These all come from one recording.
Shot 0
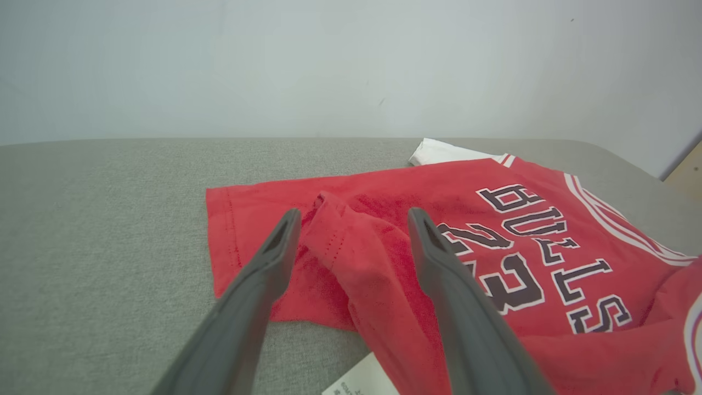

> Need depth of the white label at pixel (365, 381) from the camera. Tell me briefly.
14.6 centimeters.
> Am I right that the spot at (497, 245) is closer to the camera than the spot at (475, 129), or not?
Yes.
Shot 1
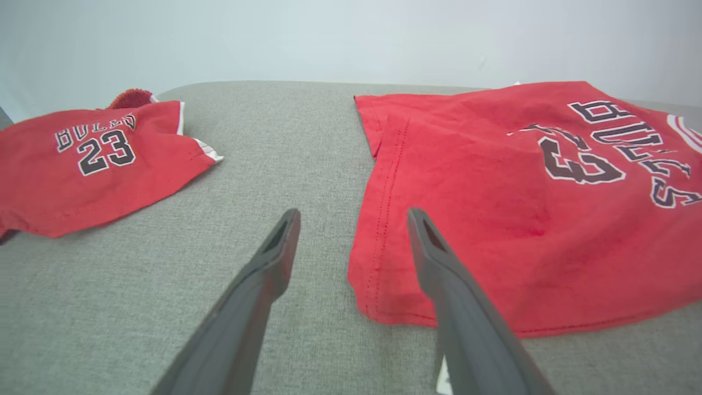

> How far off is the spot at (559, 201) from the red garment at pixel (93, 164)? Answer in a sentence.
It comes to 36.4 centimeters.
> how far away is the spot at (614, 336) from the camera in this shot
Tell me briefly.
Roughly 14.6 centimeters.
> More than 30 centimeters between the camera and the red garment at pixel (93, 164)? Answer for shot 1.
No.
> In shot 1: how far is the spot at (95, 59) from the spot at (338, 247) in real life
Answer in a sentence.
I get 82.8 centimeters.
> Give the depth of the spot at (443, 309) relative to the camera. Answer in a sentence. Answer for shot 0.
That's 7.4 centimeters.
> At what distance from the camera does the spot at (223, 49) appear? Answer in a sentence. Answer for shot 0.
It's about 42.1 centimeters away.
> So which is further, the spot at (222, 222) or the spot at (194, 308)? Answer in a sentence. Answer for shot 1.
The spot at (222, 222) is further away.
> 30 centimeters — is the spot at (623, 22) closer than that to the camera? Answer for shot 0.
No.
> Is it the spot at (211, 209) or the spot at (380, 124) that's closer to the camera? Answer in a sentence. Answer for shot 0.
It's the spot at (211, 209).
